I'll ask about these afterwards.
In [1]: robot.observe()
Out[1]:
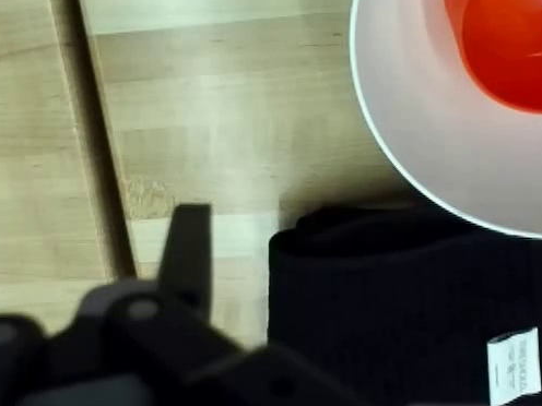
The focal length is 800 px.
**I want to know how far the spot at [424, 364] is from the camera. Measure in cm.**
41.3 cm

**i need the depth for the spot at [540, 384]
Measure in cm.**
42.3 cm

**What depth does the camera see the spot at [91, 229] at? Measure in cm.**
45.2 cm

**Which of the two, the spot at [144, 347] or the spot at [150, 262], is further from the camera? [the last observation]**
The spot at [150, 262]

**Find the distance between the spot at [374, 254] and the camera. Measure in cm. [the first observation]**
38.7 cm

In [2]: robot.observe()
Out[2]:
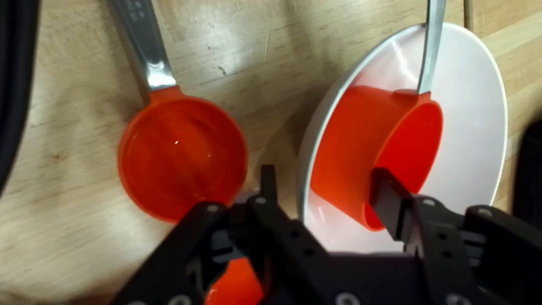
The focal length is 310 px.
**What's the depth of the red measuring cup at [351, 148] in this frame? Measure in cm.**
17.0 cm

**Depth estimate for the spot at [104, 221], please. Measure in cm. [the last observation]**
17.5 cm

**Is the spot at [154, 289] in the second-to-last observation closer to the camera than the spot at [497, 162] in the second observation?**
Yes

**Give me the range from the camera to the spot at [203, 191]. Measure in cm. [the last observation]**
18.5 cm

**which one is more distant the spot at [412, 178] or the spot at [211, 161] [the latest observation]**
The spot at [412, 178]

